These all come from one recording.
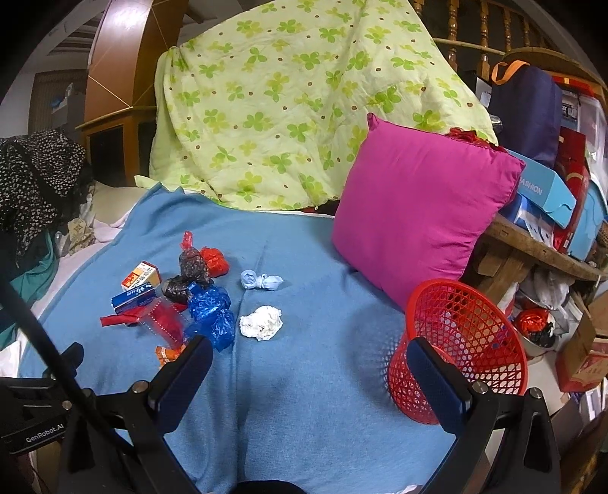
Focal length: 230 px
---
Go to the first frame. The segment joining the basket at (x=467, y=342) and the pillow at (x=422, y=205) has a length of 28 cm.
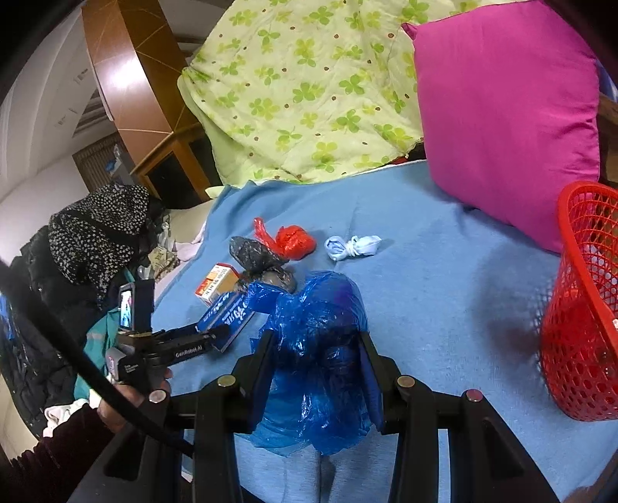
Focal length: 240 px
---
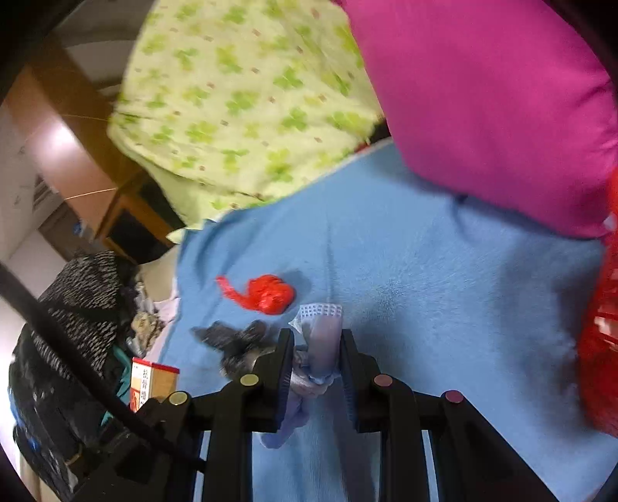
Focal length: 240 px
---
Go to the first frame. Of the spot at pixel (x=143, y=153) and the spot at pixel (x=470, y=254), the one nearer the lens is the spot at pixel (x=470, y=254).
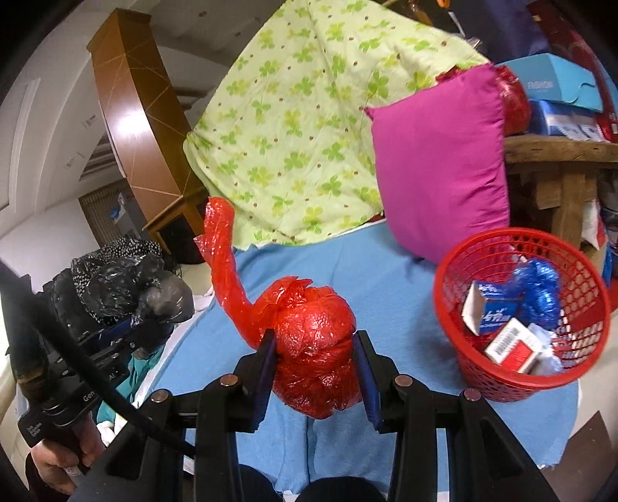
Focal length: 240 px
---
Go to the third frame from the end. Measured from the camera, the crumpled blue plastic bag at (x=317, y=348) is 11 cm away.
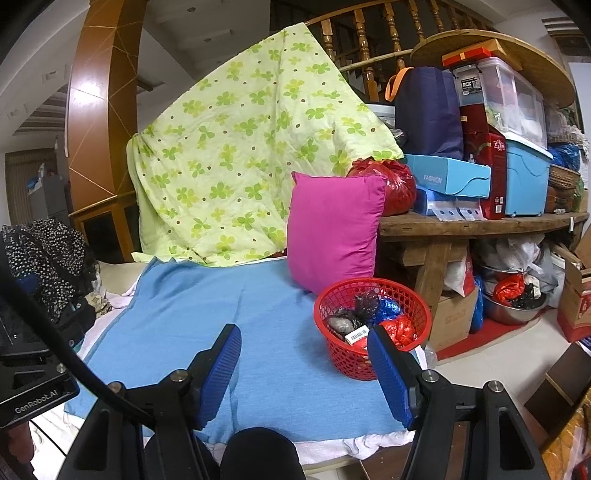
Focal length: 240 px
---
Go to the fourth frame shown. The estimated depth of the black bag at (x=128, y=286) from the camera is 17 cm.
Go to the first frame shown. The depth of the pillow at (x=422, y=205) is 36 cm.
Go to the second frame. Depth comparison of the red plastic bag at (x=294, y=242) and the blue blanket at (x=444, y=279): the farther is the red plastic bag.
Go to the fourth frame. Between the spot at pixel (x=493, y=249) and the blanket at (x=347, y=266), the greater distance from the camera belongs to the blanket at (x=347, y=266).
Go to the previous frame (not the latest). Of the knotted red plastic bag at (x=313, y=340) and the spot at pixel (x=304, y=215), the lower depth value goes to the knotted red plastic bag at (x=313, y=340).
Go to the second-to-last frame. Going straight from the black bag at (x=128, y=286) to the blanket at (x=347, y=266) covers 54 cm.
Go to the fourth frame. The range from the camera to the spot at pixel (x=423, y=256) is 49 cm.
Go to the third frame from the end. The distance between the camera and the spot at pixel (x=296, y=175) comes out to 71 cm.
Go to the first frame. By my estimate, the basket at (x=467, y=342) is 36 cm from the camera.
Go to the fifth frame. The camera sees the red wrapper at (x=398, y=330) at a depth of 43 cm.
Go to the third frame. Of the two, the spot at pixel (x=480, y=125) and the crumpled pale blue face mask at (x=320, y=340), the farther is the spot at pixel (x=480, y=125).
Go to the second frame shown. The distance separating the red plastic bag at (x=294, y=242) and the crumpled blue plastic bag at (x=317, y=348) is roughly 32 cm.
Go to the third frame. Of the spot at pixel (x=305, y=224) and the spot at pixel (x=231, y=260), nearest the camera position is the spot at pixel (x=305, y=224).
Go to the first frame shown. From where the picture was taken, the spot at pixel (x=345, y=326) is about 42 cm away.
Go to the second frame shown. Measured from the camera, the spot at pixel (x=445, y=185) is 39 cm away.
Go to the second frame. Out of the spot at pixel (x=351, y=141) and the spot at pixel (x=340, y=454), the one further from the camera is the spot at pixel (x=351, y=141).
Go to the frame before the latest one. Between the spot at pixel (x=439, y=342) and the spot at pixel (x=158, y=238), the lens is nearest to the spot at pixel (x=439, y=342).
